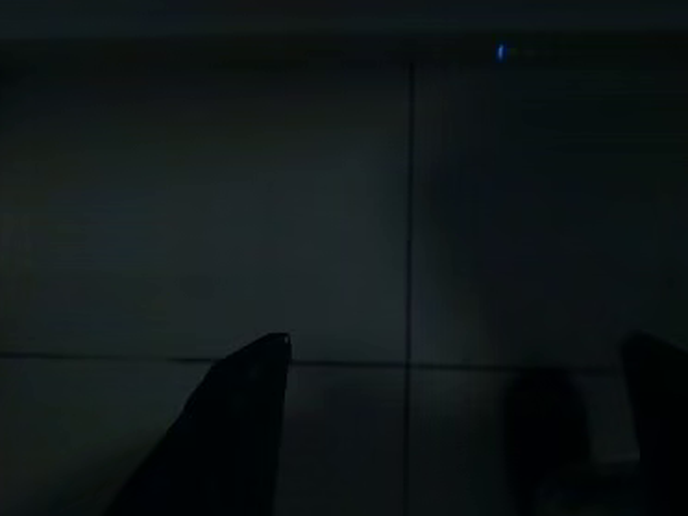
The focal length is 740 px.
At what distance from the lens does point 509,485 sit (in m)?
0.63

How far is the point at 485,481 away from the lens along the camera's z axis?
637 mm

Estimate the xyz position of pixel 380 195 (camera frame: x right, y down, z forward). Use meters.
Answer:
(0.033, -0.055, 0.654)

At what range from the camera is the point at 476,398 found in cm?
63.8

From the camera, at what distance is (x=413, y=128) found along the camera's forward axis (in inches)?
25.56

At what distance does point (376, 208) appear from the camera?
65.5 cm

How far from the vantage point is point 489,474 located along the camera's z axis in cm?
63.7

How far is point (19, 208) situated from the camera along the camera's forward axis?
72.0cm

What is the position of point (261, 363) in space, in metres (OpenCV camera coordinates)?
(-0.011, 0.014, 0.101)

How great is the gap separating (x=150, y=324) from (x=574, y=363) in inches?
15.06

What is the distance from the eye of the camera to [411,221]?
0.65 meters

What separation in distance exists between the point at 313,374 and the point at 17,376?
0.28 m

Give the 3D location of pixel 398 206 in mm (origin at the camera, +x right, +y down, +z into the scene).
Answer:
(49, -45, 651)

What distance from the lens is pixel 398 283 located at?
2.135ft
